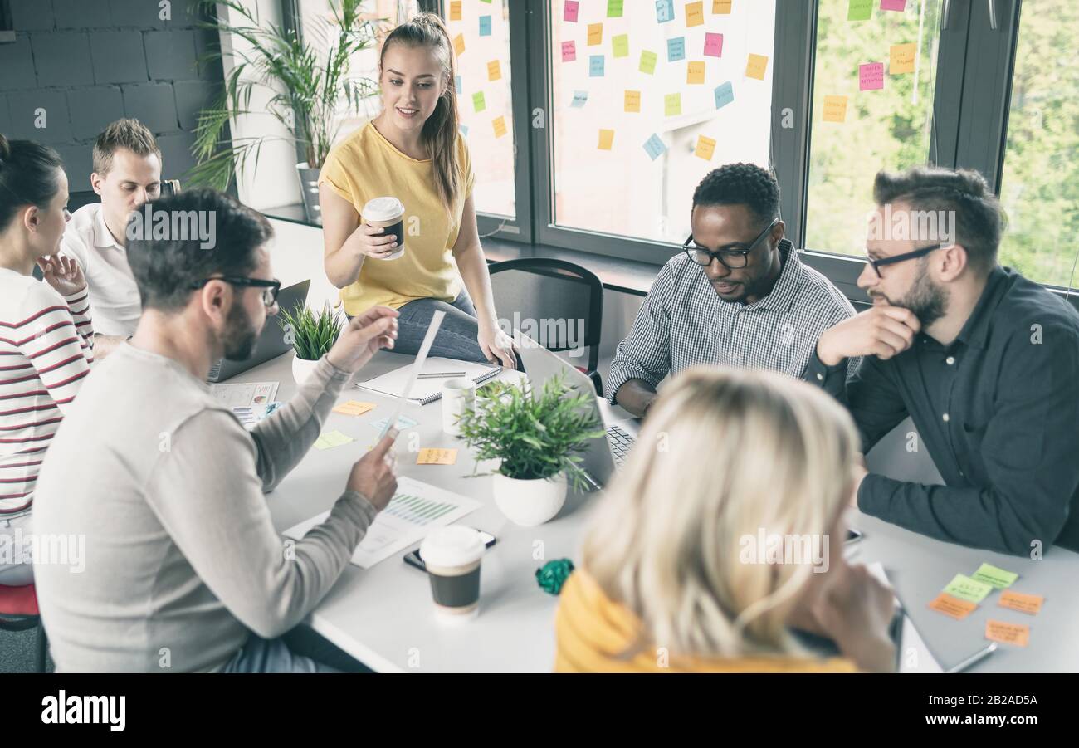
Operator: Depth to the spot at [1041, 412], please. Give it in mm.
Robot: 1851
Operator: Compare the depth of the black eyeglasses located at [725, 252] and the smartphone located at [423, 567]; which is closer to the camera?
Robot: smartphone
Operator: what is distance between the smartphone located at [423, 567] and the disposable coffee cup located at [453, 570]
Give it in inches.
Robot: 5.7
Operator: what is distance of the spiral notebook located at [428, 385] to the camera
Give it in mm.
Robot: 2464
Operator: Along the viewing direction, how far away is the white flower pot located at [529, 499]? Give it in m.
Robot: 1.919
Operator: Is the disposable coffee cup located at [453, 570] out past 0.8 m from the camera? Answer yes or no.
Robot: Yes
